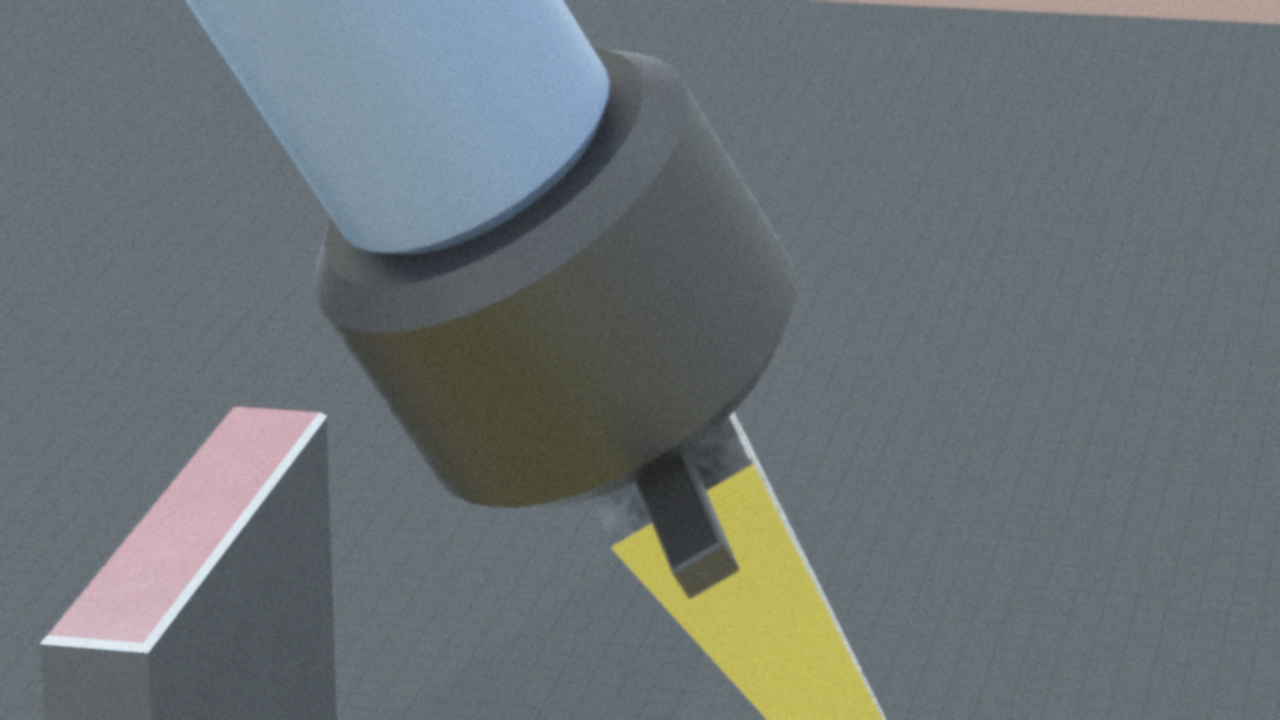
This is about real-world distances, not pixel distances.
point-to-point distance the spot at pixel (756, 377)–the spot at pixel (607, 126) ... 0.04 metres
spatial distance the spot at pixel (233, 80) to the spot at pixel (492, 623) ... 1.56 metres
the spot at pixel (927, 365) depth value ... 4.02 metres
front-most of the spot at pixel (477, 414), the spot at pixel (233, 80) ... the spot at pixel (477, 414)
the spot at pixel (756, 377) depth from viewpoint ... 0.64 metres
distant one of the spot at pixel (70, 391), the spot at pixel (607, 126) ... the spot at pixel (70, 391)
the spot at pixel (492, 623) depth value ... 3.47 metres
